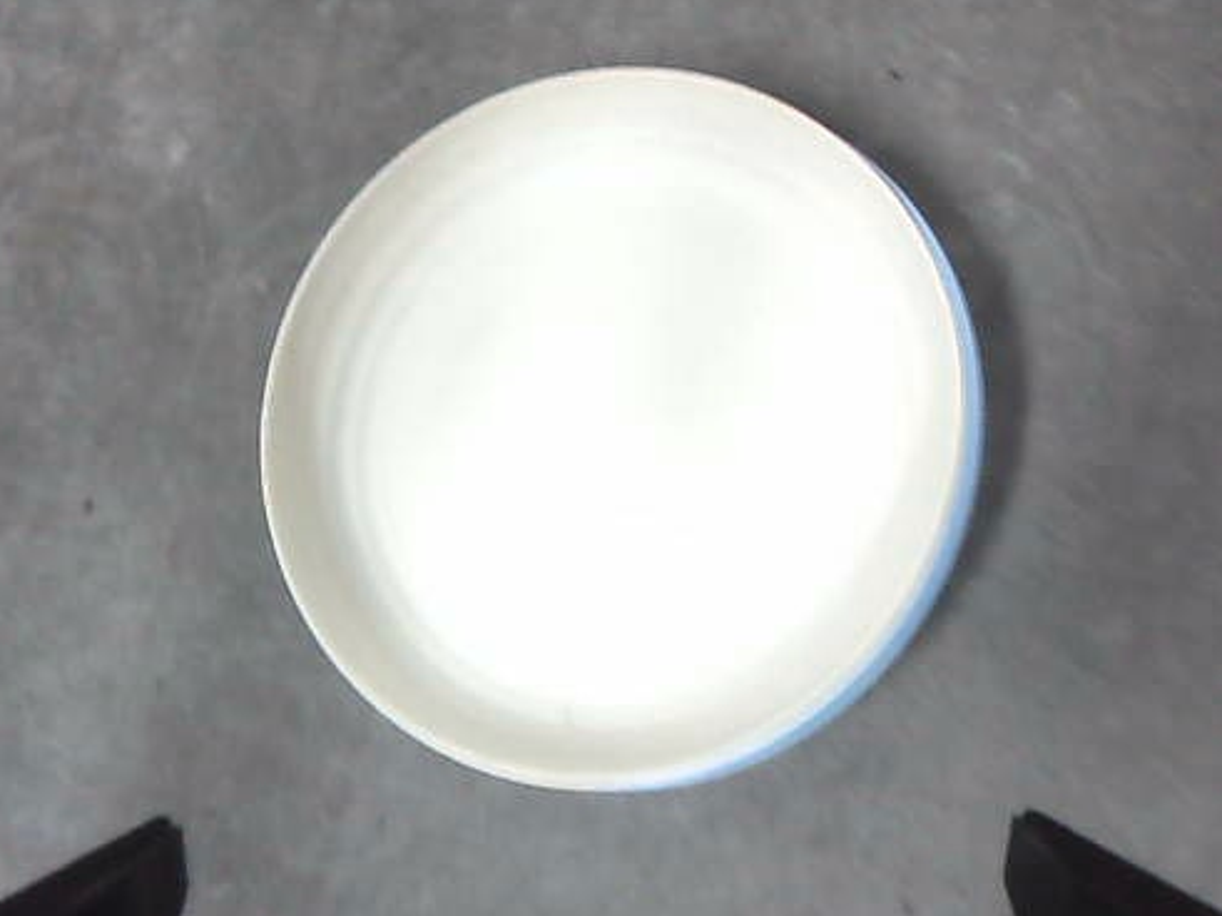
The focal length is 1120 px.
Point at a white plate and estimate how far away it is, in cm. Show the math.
Location: (620, 421)
Endpoints: (620, 70), (620, 787)
Apparent span = 787 - 70 = 717 px
True span ≈ 20.7 cm
Depth = focal length × true span / apparent span = 1120 × 20.7 / 717 = 32.3 cm
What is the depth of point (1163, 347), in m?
0.30
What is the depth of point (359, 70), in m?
0.40
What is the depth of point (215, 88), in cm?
41.7
